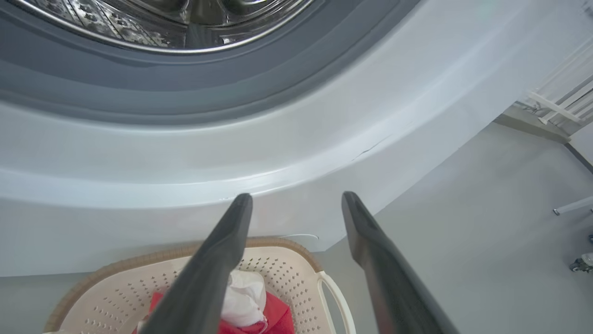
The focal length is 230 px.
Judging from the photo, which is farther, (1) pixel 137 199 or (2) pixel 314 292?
(2) pixel 314 292

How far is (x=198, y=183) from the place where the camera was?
0.21 meters

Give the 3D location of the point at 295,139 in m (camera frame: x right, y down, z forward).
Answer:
(-0.001, -0.031, 0.186)

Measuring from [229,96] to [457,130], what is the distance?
18.1 centimetres

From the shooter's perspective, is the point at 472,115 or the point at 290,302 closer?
the point at 472,115

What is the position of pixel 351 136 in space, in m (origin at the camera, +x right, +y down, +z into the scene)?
(0.045, -0.034, 0.185)

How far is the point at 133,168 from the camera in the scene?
19.4cm

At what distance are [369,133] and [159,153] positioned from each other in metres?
0.18

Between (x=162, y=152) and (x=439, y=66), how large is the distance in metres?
0.21

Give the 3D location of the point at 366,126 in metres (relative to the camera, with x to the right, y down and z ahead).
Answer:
(0.055, -0.040, 0.178)

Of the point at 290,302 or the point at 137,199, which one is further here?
the point at 290,302

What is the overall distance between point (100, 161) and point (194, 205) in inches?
3.30

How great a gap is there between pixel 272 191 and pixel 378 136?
112mm

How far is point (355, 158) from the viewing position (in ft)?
0.68

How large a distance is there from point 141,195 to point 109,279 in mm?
124

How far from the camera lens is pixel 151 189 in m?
0.20

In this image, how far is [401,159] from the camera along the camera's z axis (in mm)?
202

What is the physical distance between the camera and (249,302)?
0.32 meters

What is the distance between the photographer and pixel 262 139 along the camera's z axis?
18.4 cm

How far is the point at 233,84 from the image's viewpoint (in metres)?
0.17

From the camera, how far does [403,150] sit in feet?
0.64
